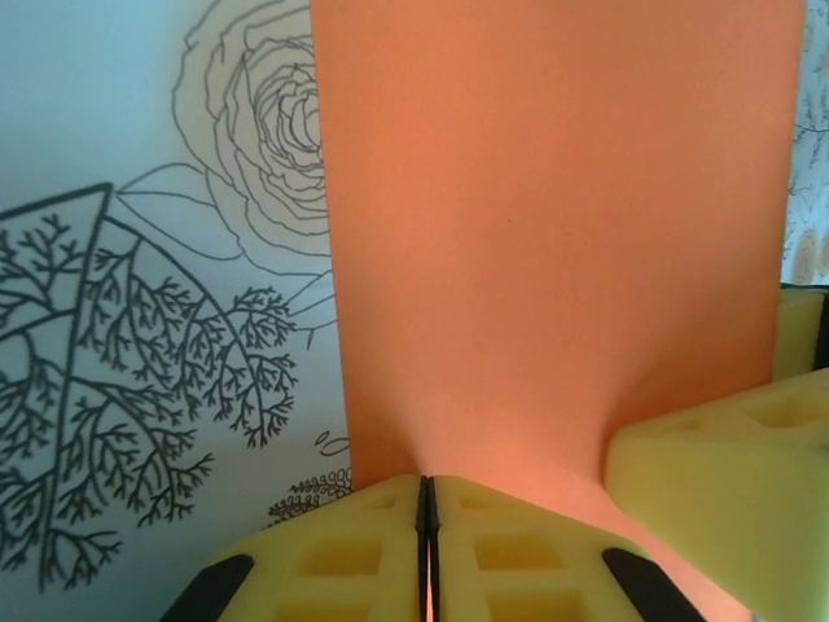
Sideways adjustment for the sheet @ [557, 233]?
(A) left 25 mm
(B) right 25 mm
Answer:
B
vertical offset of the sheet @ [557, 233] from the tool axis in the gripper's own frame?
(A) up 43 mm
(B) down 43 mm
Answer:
A
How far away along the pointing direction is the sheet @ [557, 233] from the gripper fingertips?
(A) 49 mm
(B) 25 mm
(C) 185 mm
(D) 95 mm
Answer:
B
